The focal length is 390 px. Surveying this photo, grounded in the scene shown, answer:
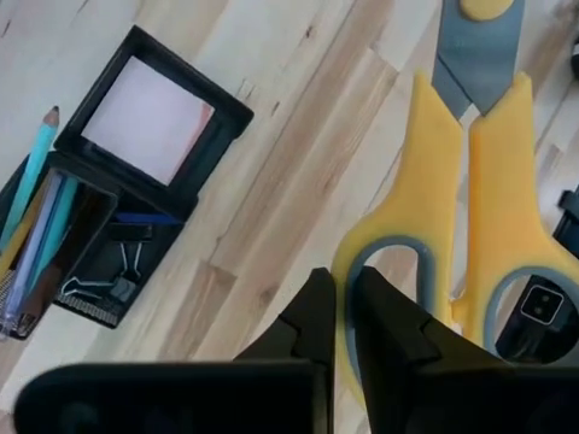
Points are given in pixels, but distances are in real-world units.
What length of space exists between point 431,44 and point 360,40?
0.09 meters

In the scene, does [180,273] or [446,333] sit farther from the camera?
[180,273]

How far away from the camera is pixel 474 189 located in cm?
9.7

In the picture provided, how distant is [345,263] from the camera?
100 millimetres

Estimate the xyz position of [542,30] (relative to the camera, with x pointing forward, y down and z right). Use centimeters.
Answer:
(45.1, -22.5, 30.4)

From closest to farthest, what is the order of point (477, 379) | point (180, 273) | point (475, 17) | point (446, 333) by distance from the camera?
point (477, 379), point (446, 333), point (475, 17), point (180, 273)

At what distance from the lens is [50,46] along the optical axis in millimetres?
304

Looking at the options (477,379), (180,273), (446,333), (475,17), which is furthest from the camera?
(180,273)

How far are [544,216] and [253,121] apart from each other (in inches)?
16.14

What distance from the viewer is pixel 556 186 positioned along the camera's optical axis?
0.50 meters

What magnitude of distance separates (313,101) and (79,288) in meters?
0.26

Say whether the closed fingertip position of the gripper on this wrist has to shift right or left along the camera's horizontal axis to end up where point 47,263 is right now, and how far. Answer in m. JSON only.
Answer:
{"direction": "left", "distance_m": 0.174}

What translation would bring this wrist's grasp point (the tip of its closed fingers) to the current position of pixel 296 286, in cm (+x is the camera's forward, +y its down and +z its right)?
(29.3, 5.1, -0.9)

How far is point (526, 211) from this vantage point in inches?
3.70

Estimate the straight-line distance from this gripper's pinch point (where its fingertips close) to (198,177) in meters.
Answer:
0.26

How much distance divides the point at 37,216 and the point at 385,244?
0.26m

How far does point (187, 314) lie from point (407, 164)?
0.32 m

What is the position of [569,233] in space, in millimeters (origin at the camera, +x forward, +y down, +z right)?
(515, 22, 388)

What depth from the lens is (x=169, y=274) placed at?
0.36m

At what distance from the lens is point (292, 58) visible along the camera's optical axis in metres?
0.36

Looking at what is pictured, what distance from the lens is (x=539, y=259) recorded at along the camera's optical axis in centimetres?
9.4

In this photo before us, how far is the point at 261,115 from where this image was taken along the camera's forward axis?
0.36m

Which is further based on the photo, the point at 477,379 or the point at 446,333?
the point at 446,333

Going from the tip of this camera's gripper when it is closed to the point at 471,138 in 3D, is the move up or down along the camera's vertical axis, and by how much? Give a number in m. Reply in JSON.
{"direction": "up", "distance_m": 0.040}

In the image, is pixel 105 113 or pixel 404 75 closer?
pixel 105 113

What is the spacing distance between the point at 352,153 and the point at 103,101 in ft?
0.75

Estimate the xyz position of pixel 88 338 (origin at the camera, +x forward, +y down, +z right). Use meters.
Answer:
(0.346, 0.105, -0.174)
